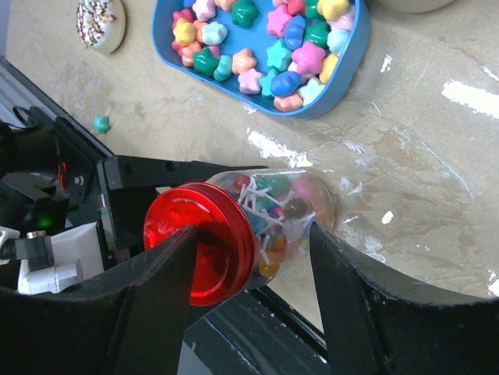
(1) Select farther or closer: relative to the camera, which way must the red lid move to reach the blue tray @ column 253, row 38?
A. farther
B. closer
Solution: A. farther
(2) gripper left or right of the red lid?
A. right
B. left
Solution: A. right
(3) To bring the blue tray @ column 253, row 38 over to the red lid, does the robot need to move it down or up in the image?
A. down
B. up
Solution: A. down
